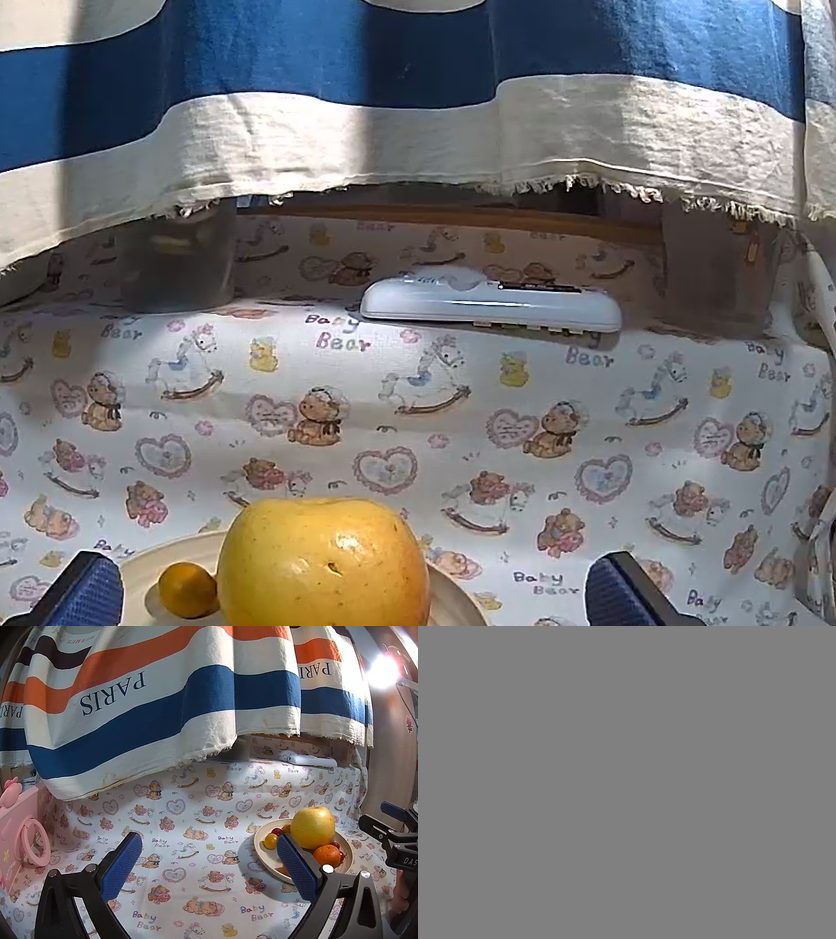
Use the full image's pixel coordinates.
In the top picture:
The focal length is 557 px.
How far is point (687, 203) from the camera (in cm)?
20.3
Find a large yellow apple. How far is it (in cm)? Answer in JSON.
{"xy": [324, 602], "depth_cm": 18.5}
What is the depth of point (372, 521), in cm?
20.8
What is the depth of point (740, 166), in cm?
19.0
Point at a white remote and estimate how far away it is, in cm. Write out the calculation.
Pixel: (487, 307)
Edge pixels: (364, 289), (620, 307)
Size in pixels = √((620 − 364)² + (307 − 289)²) = 257 px
Physical size ≈ 13.5 cm
Depth = focal length × physical size ÷ size in pixels = 557 × 13.5 ÷ 257 = 29.3 cm
